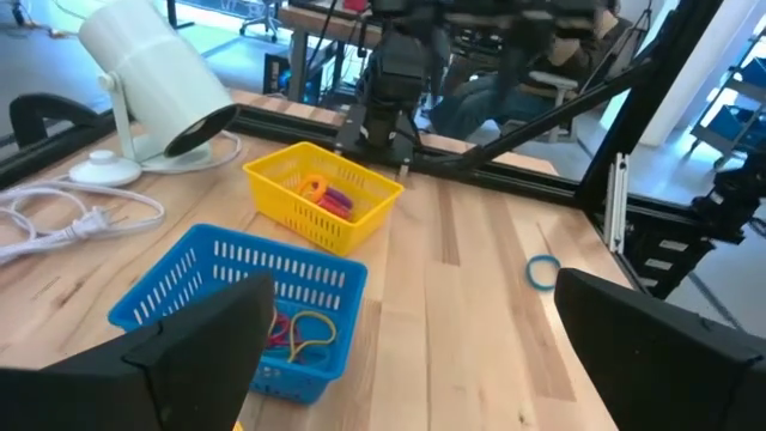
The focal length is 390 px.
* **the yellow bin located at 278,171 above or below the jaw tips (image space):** above
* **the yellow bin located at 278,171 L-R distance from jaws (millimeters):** left 141
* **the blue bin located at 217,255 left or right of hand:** left
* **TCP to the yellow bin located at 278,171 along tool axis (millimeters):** 363
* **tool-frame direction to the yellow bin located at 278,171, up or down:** down
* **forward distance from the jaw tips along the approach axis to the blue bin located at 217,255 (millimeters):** 210
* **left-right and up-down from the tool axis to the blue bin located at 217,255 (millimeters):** left 158, then down 90
